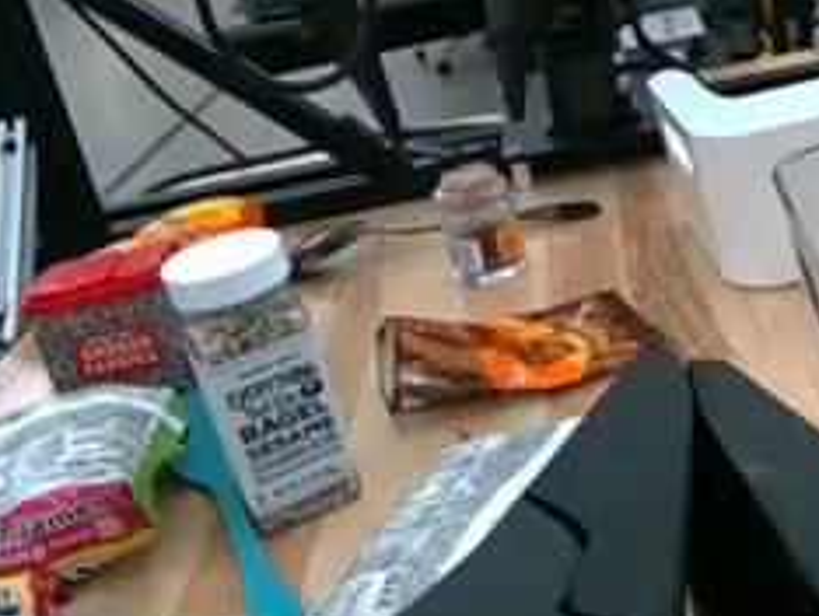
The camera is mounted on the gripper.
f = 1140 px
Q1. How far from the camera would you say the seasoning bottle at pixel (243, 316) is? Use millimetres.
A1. It's about 408 millimetres away.

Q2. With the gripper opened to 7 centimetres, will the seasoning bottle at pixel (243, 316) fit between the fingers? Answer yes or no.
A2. yes

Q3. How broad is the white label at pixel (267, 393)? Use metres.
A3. 0.043 metres

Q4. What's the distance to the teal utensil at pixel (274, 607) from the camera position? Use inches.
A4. Roughly 15.4 inches from the viewpoint.

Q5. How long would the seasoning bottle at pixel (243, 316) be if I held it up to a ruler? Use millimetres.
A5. Approximately 114 millimetres.

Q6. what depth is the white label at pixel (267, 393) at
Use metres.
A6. About 0.422 metres from the camera.

